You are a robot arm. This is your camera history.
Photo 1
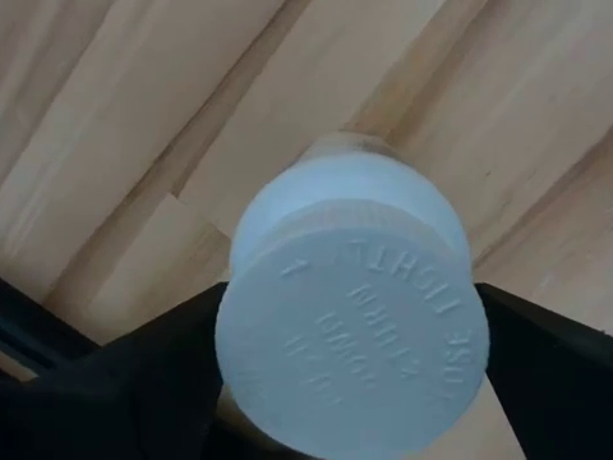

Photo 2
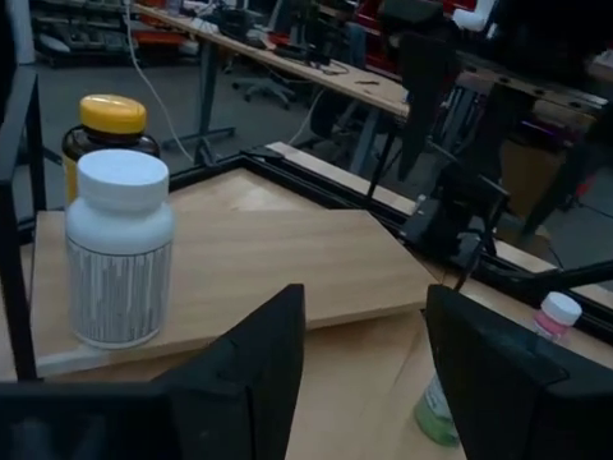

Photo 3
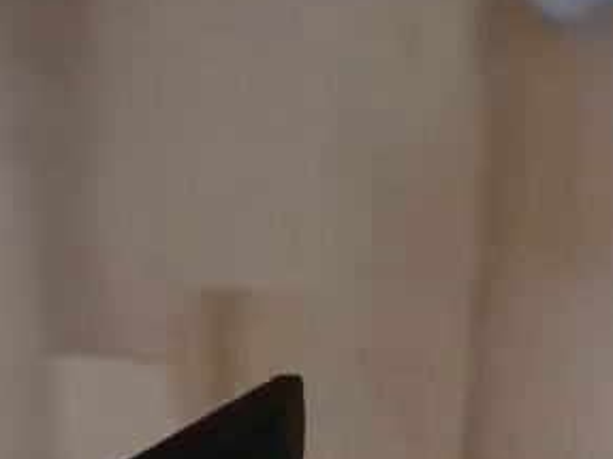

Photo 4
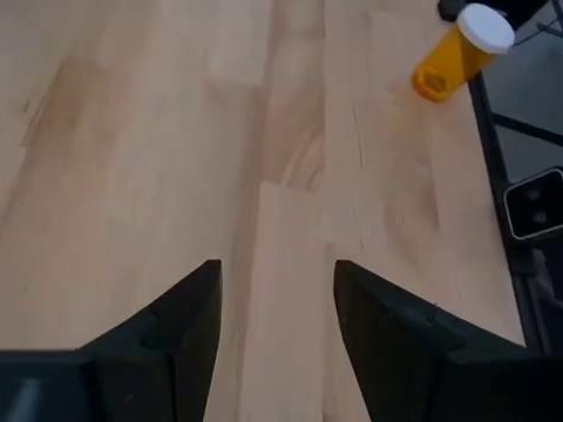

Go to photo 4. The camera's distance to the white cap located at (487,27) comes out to 300 millimetres.
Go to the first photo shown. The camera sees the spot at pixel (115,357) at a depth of 67 millimetres.
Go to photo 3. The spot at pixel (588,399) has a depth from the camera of 192 millimetres.
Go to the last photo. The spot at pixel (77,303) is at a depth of 182 millimetres.
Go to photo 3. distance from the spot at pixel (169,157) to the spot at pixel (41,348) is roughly 78 millimetres
